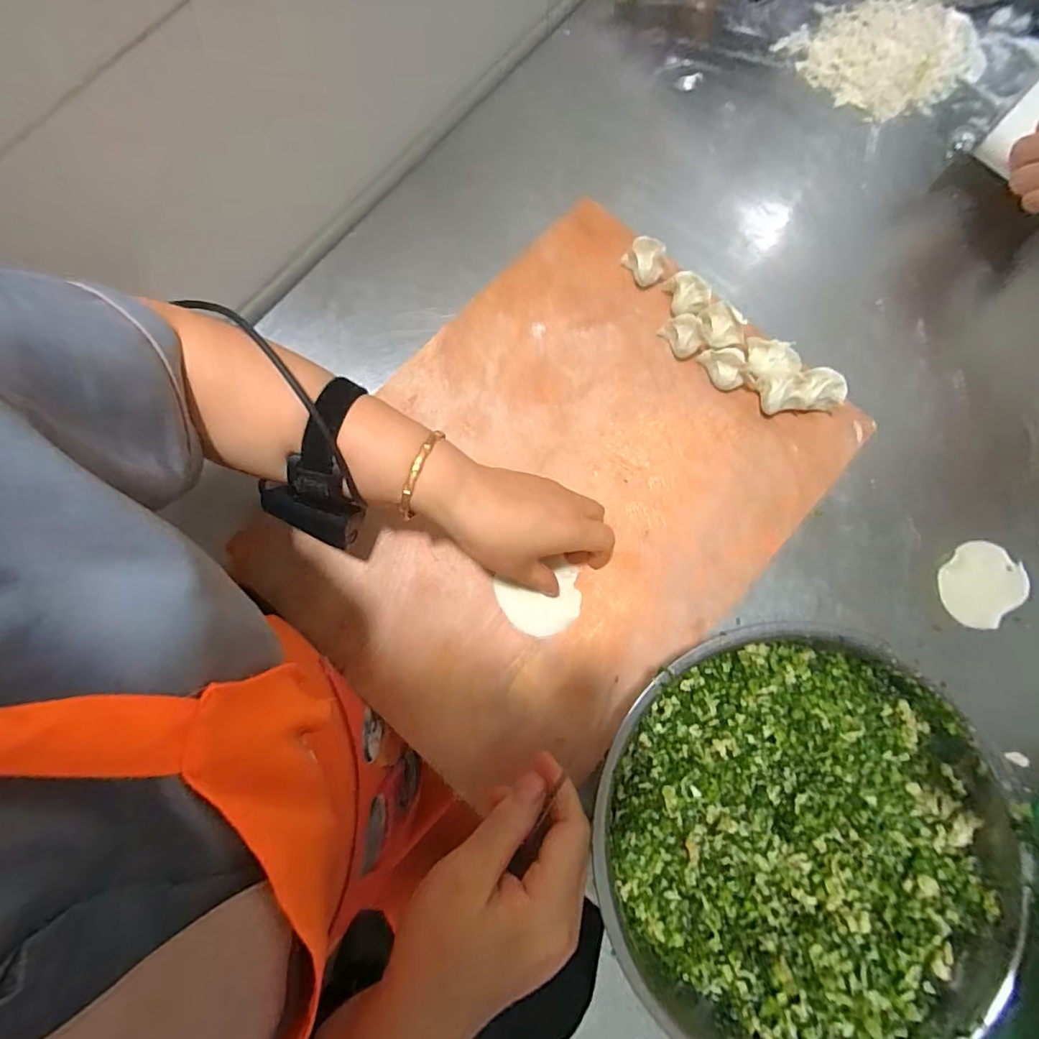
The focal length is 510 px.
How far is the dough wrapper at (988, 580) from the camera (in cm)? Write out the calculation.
Opposite edges: (936, 585), (1030, 585)
Physical span ≈ 8.4 cm
Span in the image = 1030 - 936 = 94 px
Distance from the camera = focal length * physical span / span in the image = 510 * 8.4 / 94 = 45.6 cm
